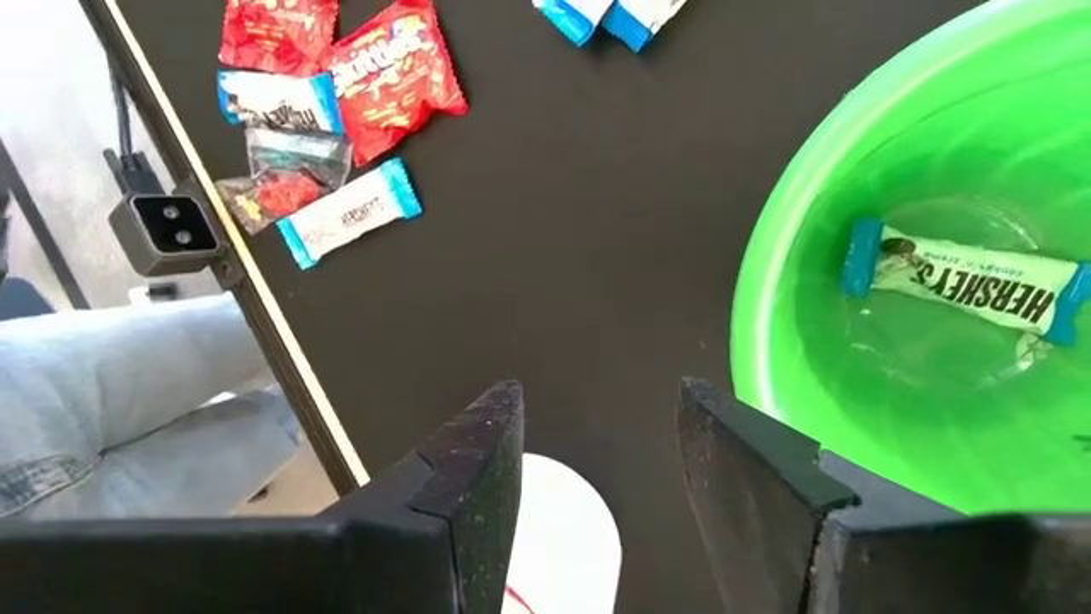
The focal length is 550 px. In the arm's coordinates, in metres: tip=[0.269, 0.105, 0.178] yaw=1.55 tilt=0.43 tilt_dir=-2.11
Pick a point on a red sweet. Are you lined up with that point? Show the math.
Red sweet: at (278, 31)
Spot straight below the gripper: (715, 294)
Offset right in the image ≈ -0.255 m
Offset up in the image ≈ 0.150 m
Image right, in the arm's axes = (cos(yaw), sin(yaw)) = (cos(1.55), sin(1.55)) = (0.021, 1.000)
Image up, in the arm's axes = (-sin(yaw), cos(yaw)) = (-1.000, 0.021)
Move = offset right × image right + offset up × image up = -0.255 × (0.021, 1.000) + 0.150 × (-1.000, 0.021) = (-0.155, -0.252) m
Goal = tip + move = (0.269, 0.105) + (-0.155, -0.252) = (0.114, -0.147) m
Distance to move = √((-0.155)² + (-0.252)²) = 0.296 m
Lined up (within 0.02 m)? 0.296 ≥ 0.02, so no
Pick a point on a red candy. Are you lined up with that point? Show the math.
Red candy: at (396, 82)
Spot straight below the gripper: (715, 294)
Offset right in the image ≈ -0.173 m
Offset up in the image ≈ 0.113 m
Image right, in the arm's axes = (cos(yaw), sin(yaw)) = (cos(1.55), sin(1.55)) = (0.021, 1.000)
Image up, in the arm's axes = (-sin(yaw), cos(yaw)) = (-1.000, 0.021)
Move = offset right × image right + offset up × image up = -0.173 × (0.021, 1.000) + 0.113 × (-1.000, 0.021) = (-0.117, -0.171) m
Goal = tip + move = (0.269, 0.105) + (-0.117, -0.171) = (0.152, -0.066) m
Distance to move = √((-0.117)² + (-0.171)²) = 0.207 m
Lined up (within 0.02 m)? 0.207 ≥ 0.02, so no
